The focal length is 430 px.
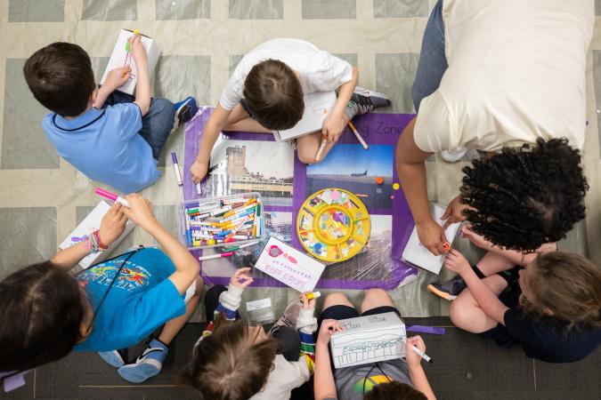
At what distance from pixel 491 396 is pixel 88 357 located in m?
1.43

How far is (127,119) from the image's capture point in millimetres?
1372

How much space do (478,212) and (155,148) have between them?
1108 mm

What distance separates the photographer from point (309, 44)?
54.0 inches

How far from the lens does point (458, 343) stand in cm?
153

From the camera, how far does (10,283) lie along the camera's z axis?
0.92m

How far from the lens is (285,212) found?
61.7 inches

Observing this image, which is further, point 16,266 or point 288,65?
point 16,266

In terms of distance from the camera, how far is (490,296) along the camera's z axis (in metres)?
1.41

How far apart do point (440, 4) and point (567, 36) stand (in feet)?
1.37

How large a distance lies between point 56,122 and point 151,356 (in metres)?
0.81

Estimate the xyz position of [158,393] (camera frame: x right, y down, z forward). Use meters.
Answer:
(-0.50, 0.69, 1.52)

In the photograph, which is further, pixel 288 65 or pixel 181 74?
pixel 181 74

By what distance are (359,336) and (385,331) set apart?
0.28ft

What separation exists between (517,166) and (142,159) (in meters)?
1.17

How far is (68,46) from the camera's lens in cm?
125

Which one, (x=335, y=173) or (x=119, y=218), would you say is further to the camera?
(x=335, y=173)

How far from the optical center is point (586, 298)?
3.62 ft

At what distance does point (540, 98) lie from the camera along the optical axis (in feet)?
2.77

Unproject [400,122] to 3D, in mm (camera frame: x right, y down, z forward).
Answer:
(370, -289, 1595)

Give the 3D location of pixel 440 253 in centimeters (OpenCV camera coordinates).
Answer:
(47, 18, 144)
